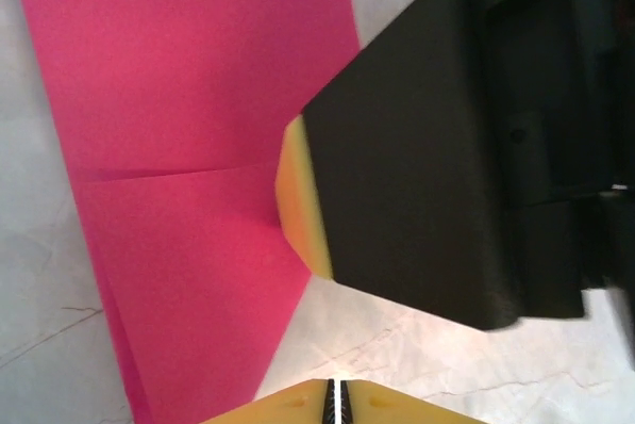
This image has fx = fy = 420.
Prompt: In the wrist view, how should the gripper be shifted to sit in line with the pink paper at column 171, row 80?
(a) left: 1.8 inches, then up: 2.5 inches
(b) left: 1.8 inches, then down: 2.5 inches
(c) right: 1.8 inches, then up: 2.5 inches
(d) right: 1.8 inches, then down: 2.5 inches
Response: (a) left: 1.8 inches, then up: 2.5 inches

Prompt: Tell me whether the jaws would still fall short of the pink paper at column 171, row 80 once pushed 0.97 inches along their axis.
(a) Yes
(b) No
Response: (a) Yes

